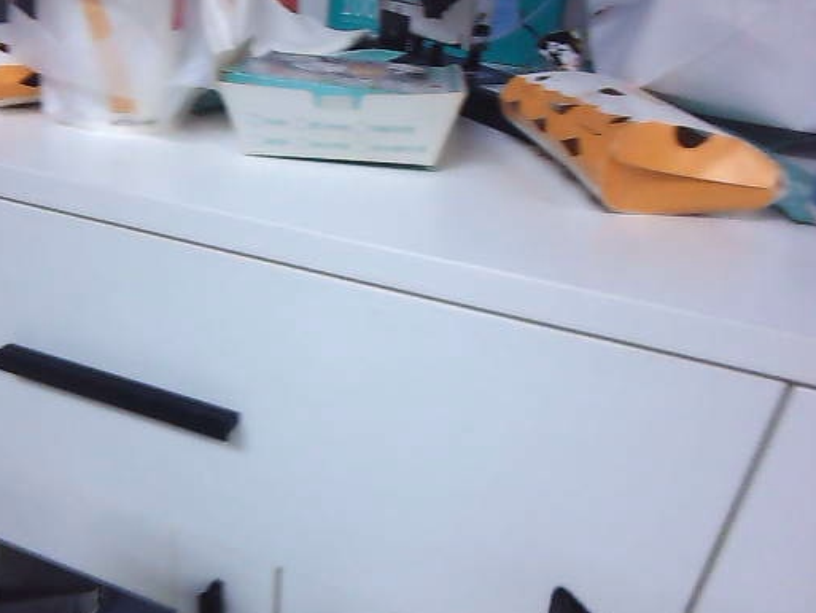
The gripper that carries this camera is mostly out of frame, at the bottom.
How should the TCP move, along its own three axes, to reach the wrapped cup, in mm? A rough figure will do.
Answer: 112 to the left, 8 up, 344 forward
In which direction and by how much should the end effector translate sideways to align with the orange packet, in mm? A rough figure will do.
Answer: 141 to the right
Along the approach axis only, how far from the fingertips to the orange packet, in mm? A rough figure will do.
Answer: 256
